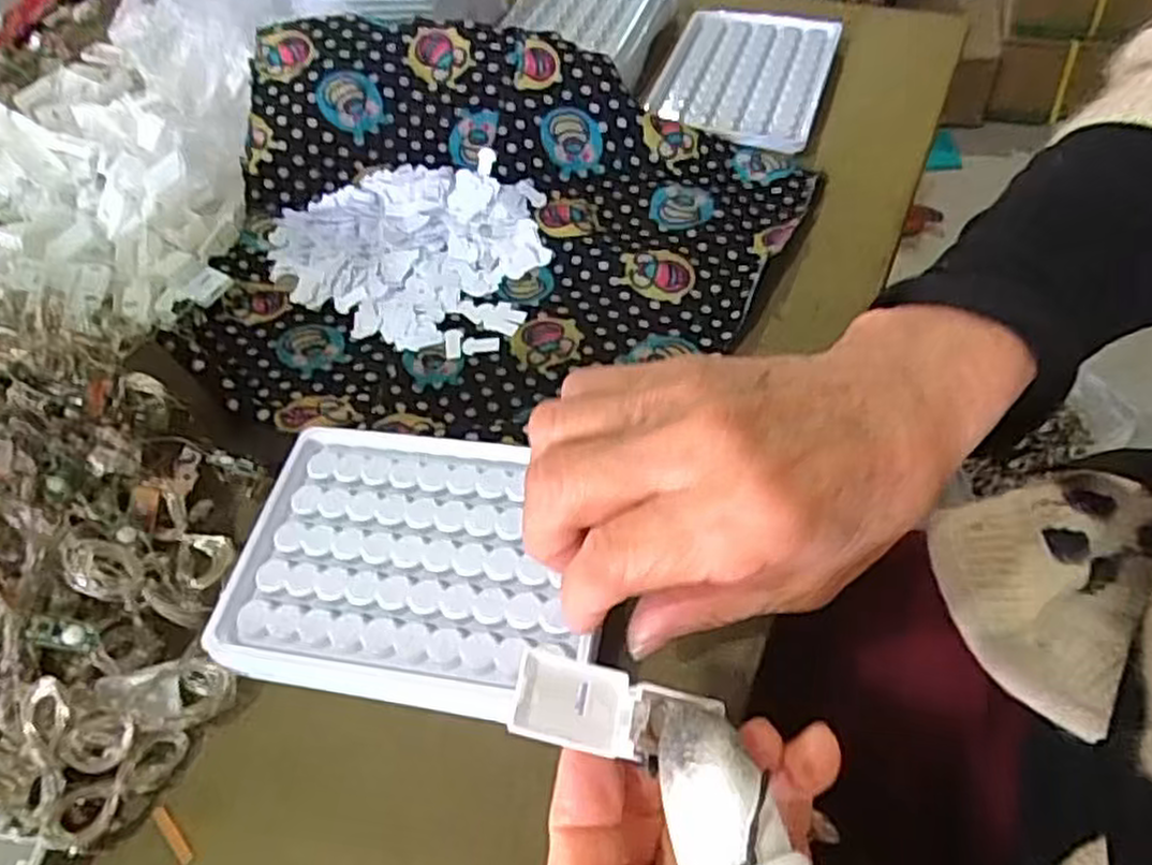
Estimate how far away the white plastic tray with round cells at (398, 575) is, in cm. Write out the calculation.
Edge pixels: (201, 639), (593, 639)
Physical span ≈ 14.2 cm
Apparent span = 593 - 201 = 392 px
Focal length ≈ 800 px
Depth = focal length * physical span / apparent span = 800 * 14.2 / 392 = 29.0 cm
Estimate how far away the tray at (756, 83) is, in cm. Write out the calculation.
Edge pixels: (672, 50), (822, 97)
Physical span ≈ 9.4 cm
Apparent span = sqrt((822 - 672)^2 + (97 - 50)^2) = 157 px
Depth = focal length * physical span / apparent span = 800 * 9.4 / 157 = 47.9 cm
